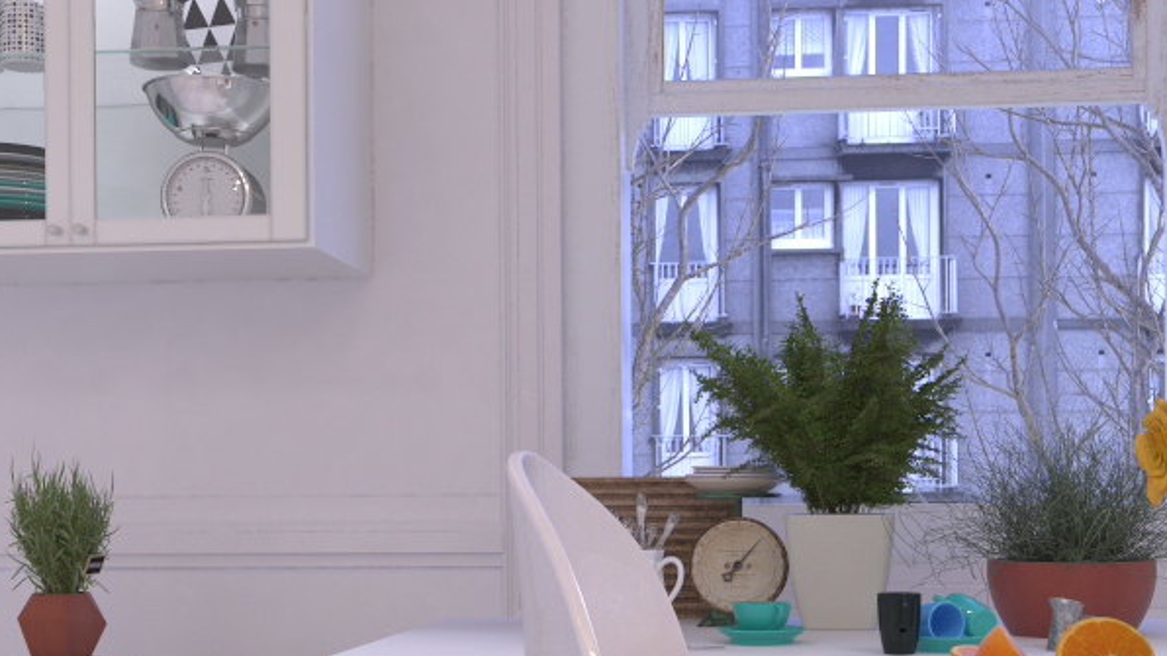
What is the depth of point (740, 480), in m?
2.752
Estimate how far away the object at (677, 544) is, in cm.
288.7
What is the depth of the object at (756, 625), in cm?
237.9
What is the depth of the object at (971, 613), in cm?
225.3
